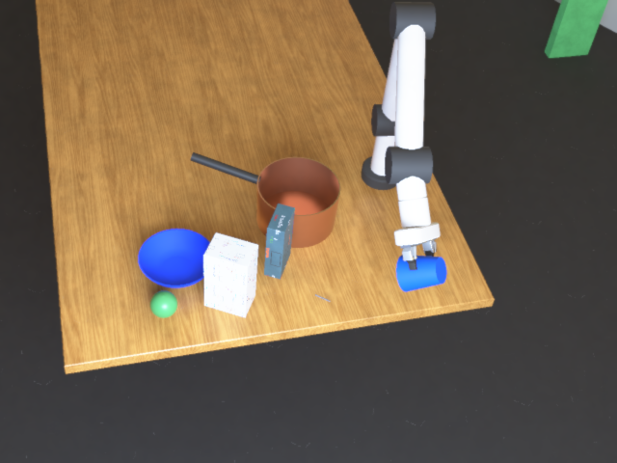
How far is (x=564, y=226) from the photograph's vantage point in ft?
10.271

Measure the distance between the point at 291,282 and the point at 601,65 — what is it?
238.3cm

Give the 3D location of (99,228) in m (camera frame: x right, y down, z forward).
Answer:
(-0.499, -0.008, 2.090)

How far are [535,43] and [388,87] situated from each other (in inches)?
81.91

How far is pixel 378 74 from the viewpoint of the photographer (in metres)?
2.587

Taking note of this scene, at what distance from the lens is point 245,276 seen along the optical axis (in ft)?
6.039

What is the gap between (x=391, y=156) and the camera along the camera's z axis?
180.3 centimetres

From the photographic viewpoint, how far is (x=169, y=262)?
2030 mm

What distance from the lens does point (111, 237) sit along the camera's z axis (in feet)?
6.799

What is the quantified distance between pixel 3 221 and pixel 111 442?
0.934 meters

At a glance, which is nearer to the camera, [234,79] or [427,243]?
[427,243]

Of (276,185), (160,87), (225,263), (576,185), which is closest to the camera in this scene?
(225,263)

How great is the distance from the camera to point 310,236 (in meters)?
2.077

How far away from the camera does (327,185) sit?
2.164 meters

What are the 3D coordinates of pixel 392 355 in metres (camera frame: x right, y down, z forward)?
(0.260, 0.381, 2.690)

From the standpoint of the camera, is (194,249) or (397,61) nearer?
(397,61)

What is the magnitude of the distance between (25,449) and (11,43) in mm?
1872
